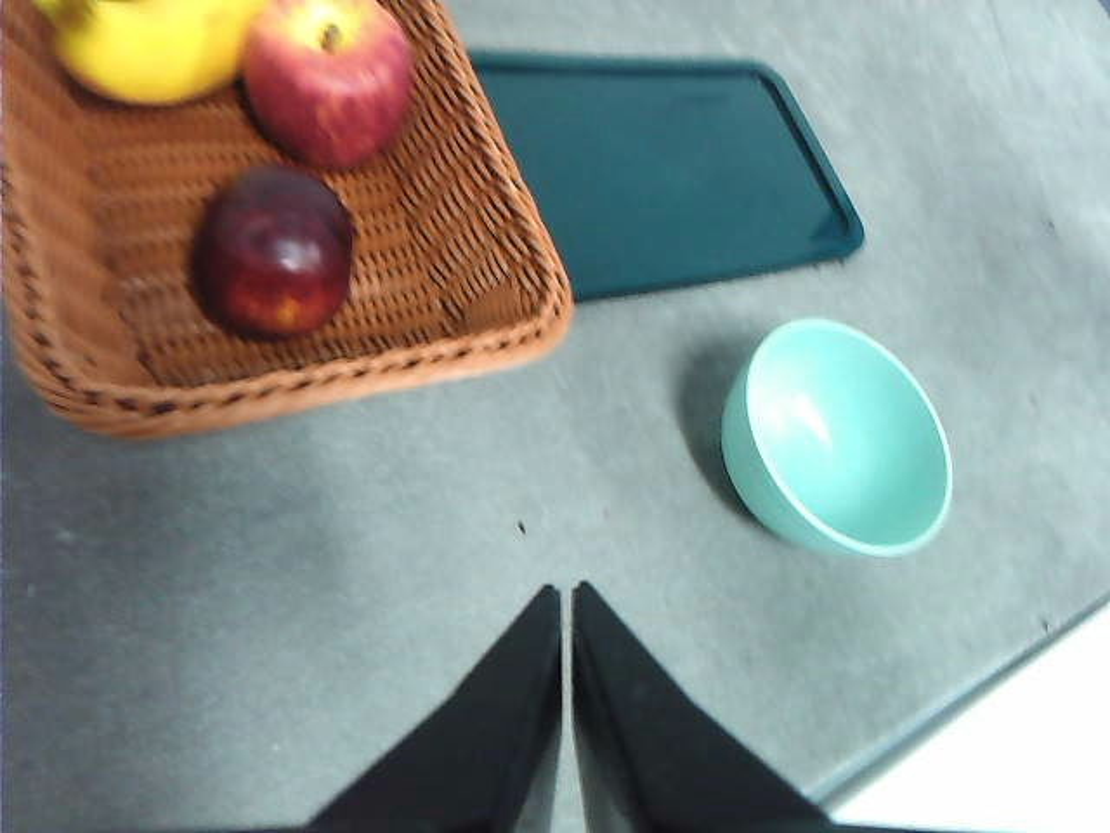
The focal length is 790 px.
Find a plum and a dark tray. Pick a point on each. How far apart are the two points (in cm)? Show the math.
Plum: at (271, 252), depth ≈ 28.1 cm
Dark tray: at (668, 165), depth ≈ 48.2 cm
Difference across the image ≈ 19.2 cm
Depth difference = 48.2 - 28.1 = 20.1 cm
Straight-line distance = √(difference across the image² + depth difference²) = √(19.2² + 20.1²) = 27.8 cm
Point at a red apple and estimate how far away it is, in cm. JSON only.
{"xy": [326, 78], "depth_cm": 31.5}
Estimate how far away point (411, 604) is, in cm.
31.5
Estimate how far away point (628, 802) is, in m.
0.07
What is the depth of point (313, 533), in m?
0.31
